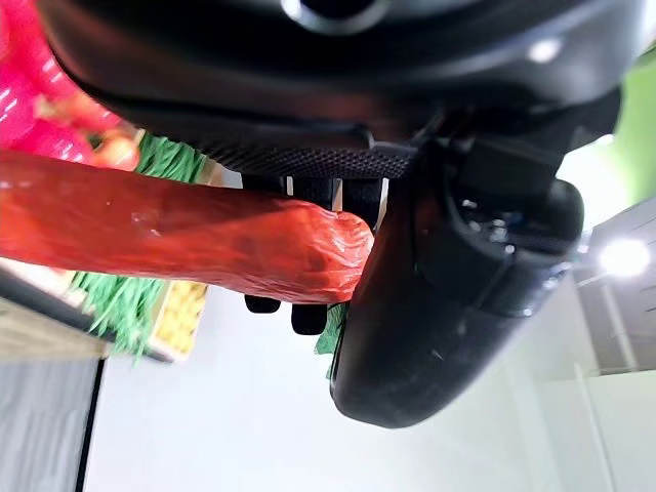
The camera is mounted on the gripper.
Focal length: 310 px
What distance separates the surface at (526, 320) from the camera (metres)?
I'd say 0.063 metres.
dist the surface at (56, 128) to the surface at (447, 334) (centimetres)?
Approximately 44.1 centimetres.
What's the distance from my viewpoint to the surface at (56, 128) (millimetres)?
The camera is 323 millimetres from the surface at (56, 128).
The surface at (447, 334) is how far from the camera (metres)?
Its depth is about 0.065 metres.
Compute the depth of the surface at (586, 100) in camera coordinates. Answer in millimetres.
The depth is 47 millimetres.
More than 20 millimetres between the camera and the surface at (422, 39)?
Yes
